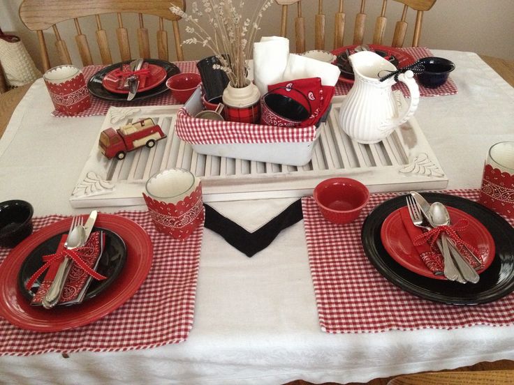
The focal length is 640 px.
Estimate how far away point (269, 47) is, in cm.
126.5
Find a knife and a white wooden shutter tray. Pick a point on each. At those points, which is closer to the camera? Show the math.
Knife: at (66, 268), depth ≈ 102.2 cm
White wooden shutter tray: at (257, 177), depth ≈ 122.7 cm
Compare the depths: 102.2 < 122.7
Closer: knife
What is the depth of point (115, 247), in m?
1.072
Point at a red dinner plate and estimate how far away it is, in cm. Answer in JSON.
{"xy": [409, 252], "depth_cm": 104.5}
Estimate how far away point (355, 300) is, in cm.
99.9
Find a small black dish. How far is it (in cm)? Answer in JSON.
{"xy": [103, 266], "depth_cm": 105.1}
